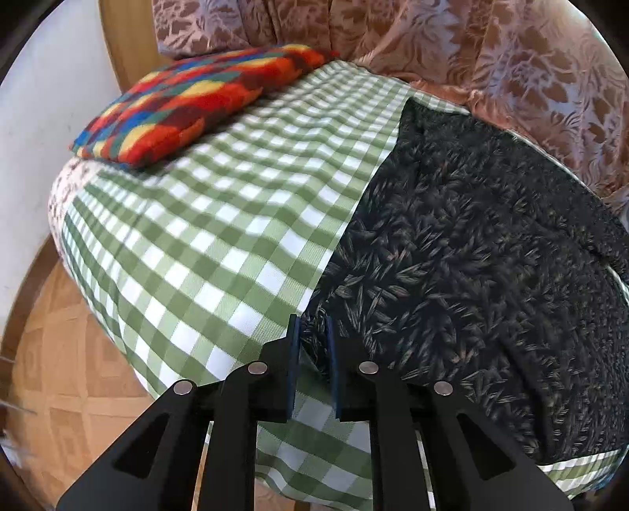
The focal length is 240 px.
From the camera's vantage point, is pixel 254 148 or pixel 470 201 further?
pixel 254 148

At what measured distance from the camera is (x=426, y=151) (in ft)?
0.703

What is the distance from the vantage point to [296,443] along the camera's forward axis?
3.89 inches

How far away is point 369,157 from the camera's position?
0.220 metres

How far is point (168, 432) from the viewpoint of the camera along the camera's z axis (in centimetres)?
4.3

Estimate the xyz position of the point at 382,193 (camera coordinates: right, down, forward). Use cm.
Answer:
(5.3, -5.4, 18.1)

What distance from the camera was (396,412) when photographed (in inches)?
2.13

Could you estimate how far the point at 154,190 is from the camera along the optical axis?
17.8 centimetres

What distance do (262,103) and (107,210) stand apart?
24.5cm

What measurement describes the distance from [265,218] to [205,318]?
7.8 cm

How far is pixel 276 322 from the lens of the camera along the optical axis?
0.132 m

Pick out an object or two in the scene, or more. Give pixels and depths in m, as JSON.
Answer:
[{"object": "bed", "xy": [220, 220], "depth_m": 0.165}, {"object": "patchwork cushion", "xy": [189, 106], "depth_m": 0.205}]

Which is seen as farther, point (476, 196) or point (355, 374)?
point (476, 196)

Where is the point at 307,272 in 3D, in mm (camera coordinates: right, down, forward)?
(-5, 6, 150)

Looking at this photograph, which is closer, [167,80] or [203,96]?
[203,96]

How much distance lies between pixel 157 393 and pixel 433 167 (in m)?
0.287

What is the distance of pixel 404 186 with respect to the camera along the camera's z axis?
0.185m

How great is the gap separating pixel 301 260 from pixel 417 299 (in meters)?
0.075
